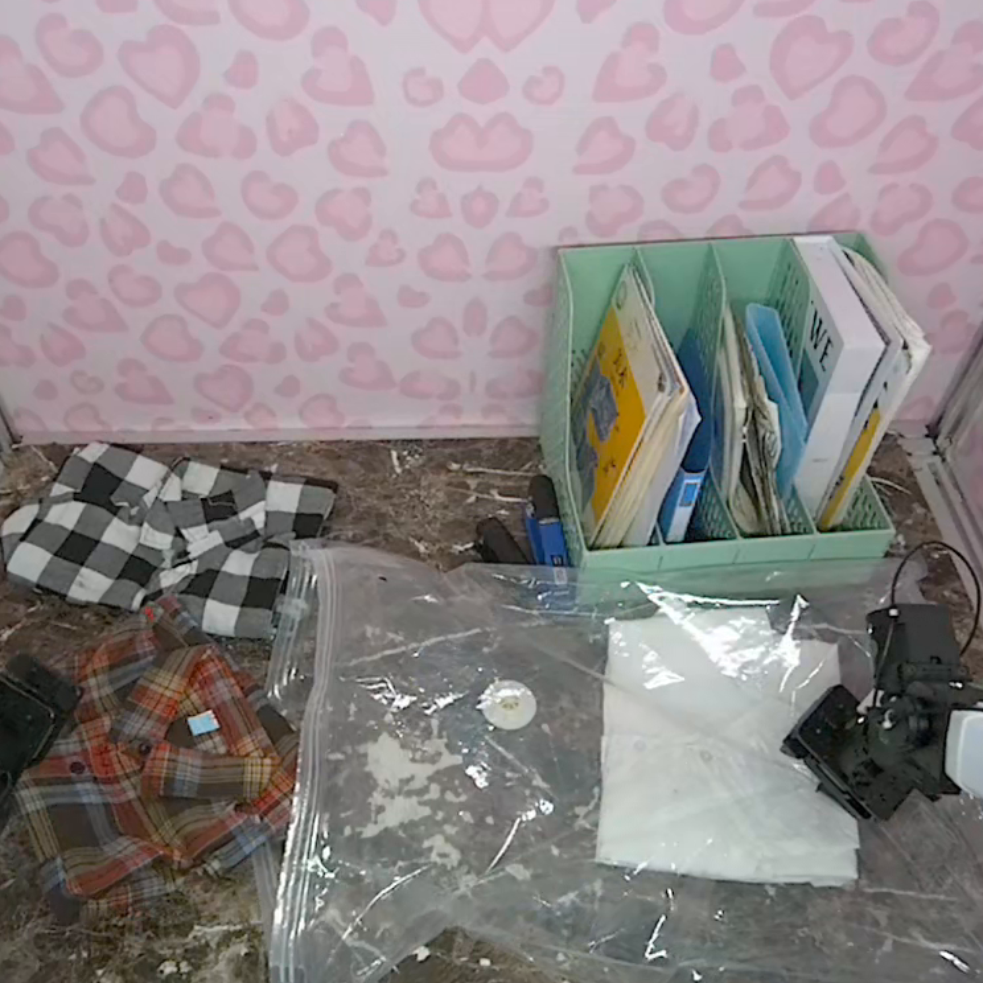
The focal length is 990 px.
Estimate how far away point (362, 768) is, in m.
0.955
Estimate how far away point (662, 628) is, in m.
0.980
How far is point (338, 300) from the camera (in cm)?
112.8
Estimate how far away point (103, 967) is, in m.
0.838
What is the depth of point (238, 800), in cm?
90.2
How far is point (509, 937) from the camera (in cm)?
85.0
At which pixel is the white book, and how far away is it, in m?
(840, 423), 1.011 m
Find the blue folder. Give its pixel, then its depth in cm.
(774, 370), 94.6 cm
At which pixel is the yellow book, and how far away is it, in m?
(637, 414), 0.956 m
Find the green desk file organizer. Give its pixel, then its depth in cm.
(700, 403), 90.3 cm
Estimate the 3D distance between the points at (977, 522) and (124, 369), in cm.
105.2
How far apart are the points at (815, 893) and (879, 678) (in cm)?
23.2
